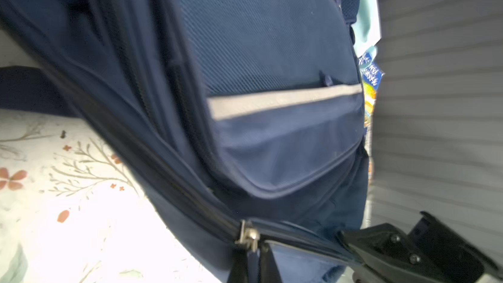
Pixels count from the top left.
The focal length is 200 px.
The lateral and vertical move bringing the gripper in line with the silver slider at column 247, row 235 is 0 centimeters to the left and 2 centimeters up.
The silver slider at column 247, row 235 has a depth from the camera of 8 centimeters.
